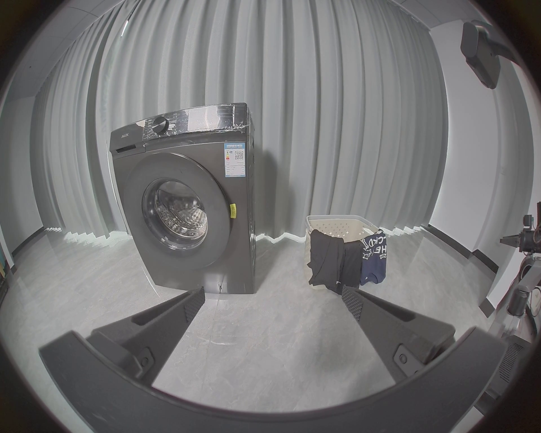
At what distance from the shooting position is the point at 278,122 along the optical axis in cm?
85.9

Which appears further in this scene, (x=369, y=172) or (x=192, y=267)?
(x=369, y=172)

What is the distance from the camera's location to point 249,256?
596 millimetres

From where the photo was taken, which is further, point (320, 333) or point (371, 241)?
point (371, 241)

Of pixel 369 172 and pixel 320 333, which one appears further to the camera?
pixel 369 172

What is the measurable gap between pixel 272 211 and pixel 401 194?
1.299 m

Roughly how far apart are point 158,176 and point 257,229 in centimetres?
84.9

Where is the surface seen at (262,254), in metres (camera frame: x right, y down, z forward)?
(-0.055, 0.283, 1.038)

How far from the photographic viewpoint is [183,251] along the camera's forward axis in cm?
54.4

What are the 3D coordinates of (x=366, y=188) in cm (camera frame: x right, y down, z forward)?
(82.7, -23.3, 110.4)

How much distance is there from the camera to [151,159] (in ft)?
1.283

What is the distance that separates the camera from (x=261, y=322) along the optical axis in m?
0.570

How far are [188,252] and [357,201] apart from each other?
1304 mm

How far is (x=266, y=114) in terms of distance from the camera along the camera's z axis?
34.67 inches

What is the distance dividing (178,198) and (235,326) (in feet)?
1.965

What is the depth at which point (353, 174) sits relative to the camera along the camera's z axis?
1036 millimetres

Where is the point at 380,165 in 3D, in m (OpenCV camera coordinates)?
(0.983, -0.452, 1.077)

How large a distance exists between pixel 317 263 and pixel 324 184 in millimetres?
683

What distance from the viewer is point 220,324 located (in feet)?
1.797

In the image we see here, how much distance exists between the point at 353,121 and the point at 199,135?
1.084 meters

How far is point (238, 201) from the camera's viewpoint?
0.498 m

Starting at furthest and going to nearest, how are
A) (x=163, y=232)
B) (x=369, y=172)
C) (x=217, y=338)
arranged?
(x=369, y=172)
(x=163, y=232)
(x=217, y=338)

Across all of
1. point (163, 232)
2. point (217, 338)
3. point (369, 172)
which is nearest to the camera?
point (217, 338)
